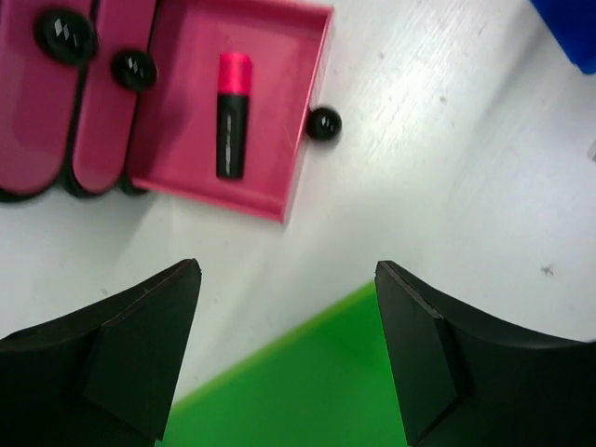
**Question:** Estimate, in the real 3D scene, the distance from the green folder located at [317, 391] to the surface at [478, 431].
**Answer:** Approximately 296 mm.

**Question:** Determine whether the surface at [180, 360] is positioned farther from the camera than the green folder located at [317, 391]. Reply YES or NO.
**Answer:** NO.

**Question:** Which sits in front relative to the camera, the surface at [186, 268] or the surface at [316, 68]?
**Answer:** The surface at [186, 268].

**Question:** For this image, determine the depth of the surface at [478, 431].
**Answer:** Approximately 70 mm.

**Question:** What distance is there between the surface at [184, 162] and the surface at [180, 360]?
**Answer:** Approximately 242 mm.

